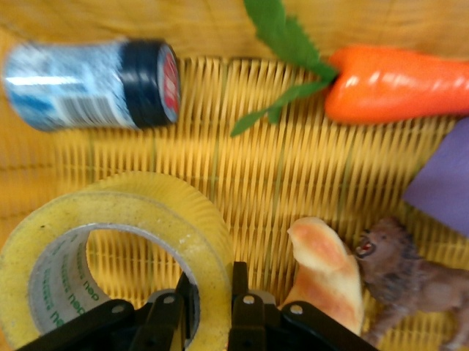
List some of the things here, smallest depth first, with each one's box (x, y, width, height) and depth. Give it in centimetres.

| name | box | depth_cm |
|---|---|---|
| blue bottle | [3, 40, 177, 91] | 14.1 |
| orange carrot | [325, 46, 144, 78] | 14.3 |
| purple paper | [403, 118, 66, 119] | 15.7 |
| brown lion figurine | [355, 218, 114, 133] | 16.9 |
| bread | [282, 217, 82, 118] | 17.4 |

